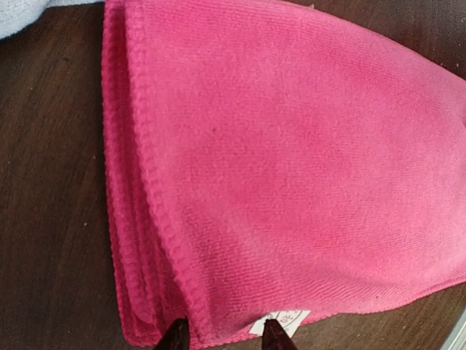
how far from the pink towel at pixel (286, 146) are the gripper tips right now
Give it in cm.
7.6 cm.
